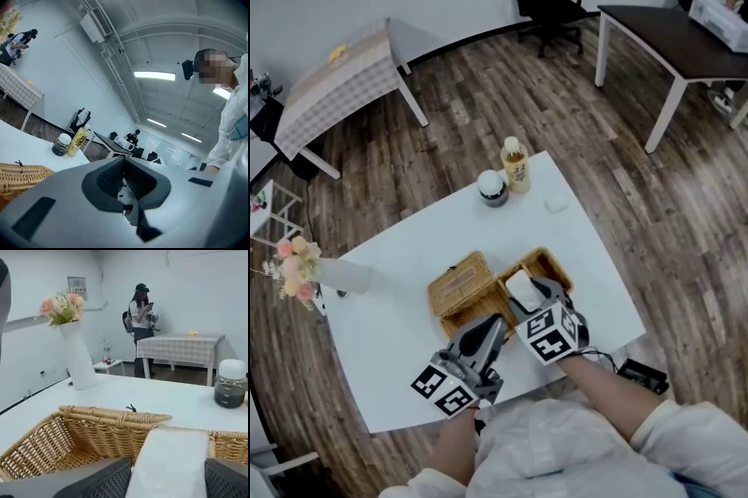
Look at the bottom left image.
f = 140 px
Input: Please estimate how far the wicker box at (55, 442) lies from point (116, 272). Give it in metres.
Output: 3.55 m
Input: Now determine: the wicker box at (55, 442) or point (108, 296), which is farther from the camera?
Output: point (108, 296)
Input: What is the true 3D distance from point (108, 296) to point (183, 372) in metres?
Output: 2.45 m
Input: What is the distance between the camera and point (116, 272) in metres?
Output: 2.91 m
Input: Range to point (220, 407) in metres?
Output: 0.26 m
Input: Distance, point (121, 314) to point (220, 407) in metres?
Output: 3.24 m
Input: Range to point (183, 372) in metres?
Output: 2.57 m
